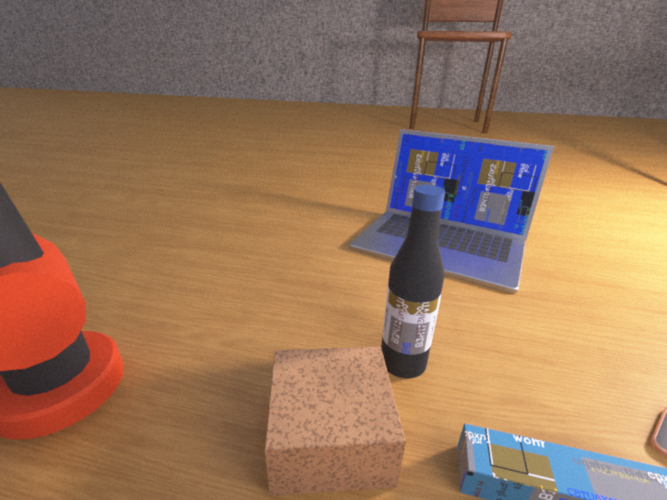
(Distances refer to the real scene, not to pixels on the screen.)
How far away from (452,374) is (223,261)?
44.4cm

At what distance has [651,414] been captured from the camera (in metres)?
0.40

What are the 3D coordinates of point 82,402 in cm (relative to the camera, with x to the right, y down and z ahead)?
(-26.1, 15.8, 37.1)

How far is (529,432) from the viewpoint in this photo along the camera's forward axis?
1.242 ft

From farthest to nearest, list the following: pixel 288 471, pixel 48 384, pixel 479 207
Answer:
pixel 479 207 > pixel 48 384 > pixel 288 471

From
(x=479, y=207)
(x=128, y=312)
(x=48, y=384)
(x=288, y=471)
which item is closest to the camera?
(x=288, y=471)

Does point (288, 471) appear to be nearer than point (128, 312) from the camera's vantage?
Yes

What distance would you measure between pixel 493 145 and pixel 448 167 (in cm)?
10.0

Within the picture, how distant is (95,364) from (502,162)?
773 millimetres

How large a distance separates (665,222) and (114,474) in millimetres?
1191

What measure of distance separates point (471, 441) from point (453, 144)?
0.62 m

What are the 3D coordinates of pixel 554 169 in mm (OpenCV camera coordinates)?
(799, -290, 1291)

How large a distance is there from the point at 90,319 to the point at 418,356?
46.7 centimetres

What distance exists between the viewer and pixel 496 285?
0.61m

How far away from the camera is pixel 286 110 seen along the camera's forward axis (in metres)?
2.51

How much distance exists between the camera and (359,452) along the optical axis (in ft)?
0.97

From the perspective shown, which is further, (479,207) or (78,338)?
(479,207)

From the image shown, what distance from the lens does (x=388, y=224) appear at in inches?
31.80

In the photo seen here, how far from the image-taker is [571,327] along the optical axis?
0.53m

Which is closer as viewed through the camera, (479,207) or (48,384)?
(48,384)

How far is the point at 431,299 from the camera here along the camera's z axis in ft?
1.26

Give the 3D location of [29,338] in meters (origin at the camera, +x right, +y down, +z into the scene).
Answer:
(-0.276, 0.081, 0.326)

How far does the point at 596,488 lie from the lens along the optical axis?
29.6 cm
